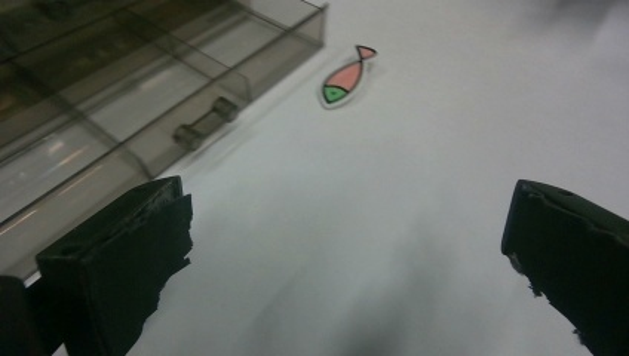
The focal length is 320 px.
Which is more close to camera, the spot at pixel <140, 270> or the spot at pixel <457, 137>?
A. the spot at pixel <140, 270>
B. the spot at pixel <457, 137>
A
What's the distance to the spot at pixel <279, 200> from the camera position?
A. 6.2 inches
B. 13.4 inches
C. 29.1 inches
A
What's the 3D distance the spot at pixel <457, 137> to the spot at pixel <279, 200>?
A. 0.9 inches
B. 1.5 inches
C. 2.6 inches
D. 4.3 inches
D
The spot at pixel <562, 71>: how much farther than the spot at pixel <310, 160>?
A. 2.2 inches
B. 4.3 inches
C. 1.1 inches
A
